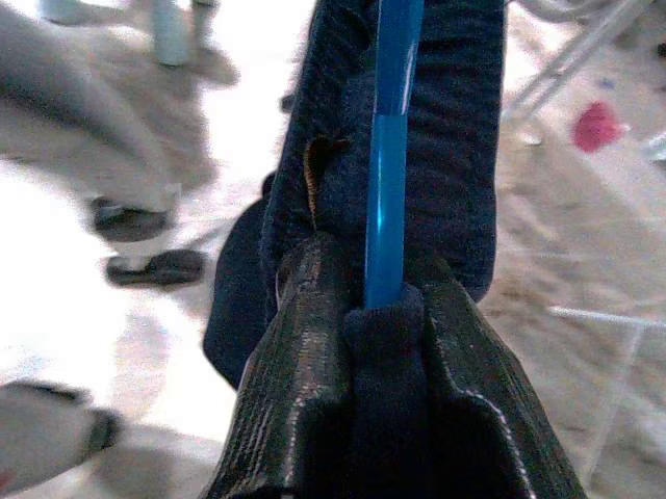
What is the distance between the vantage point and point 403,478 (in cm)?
6.1

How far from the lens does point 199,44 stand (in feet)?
3.443

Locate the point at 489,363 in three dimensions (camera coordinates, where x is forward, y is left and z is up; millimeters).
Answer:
(60, -23, -17)

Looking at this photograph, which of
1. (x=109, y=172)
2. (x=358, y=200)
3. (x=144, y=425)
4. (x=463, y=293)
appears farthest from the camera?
(x=144, y=425)

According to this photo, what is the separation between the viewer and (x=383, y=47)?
0.254 ft

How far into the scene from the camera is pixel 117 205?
1.629 feet

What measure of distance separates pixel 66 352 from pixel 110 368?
0.080 meters

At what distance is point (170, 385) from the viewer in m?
0.751

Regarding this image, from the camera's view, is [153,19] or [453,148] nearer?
[453,148]

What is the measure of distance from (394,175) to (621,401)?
1.188 metres

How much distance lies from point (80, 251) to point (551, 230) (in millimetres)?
1119

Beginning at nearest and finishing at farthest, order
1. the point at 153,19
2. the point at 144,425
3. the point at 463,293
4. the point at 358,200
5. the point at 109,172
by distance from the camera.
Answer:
the point at 463,293 → the point at 358,200 → the point at 109,172 → the point at 144,425 → the point at 153,19

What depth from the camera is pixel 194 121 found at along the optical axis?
3.187 ft

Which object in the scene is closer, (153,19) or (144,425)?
(144,425)

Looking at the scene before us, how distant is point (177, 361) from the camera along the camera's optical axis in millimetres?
769

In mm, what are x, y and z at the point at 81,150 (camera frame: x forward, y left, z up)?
(361, 214, 83)

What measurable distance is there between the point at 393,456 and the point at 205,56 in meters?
1.148

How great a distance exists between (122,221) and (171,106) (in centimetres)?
54.7

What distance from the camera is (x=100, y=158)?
387mm

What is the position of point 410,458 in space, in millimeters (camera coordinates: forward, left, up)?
(61, -11, -31)

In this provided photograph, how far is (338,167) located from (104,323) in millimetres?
792

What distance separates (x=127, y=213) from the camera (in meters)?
0.517
